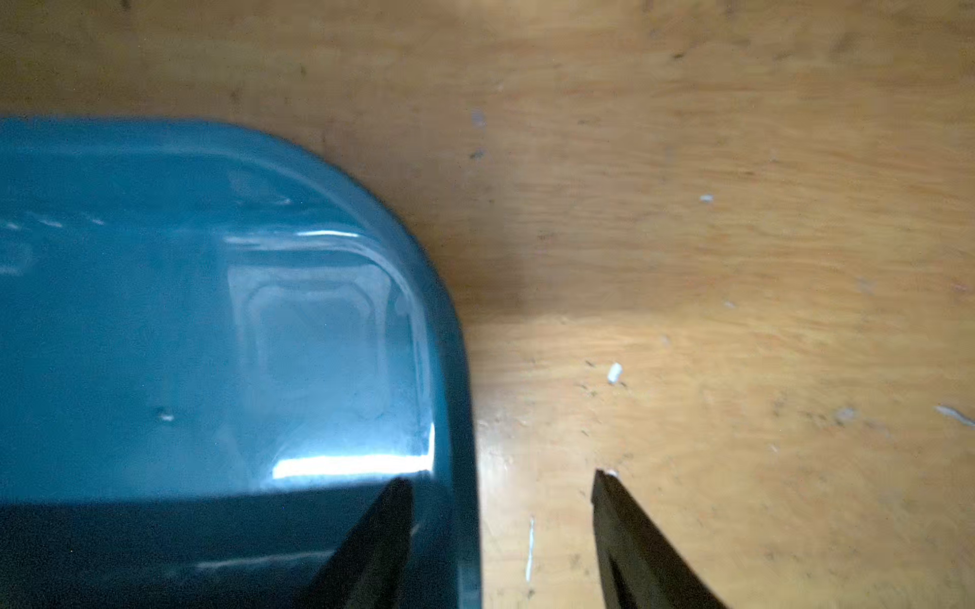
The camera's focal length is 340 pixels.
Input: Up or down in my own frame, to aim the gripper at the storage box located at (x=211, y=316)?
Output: up
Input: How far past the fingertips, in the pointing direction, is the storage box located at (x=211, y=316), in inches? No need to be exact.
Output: 2
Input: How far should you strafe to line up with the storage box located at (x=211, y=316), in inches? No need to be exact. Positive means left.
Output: 4
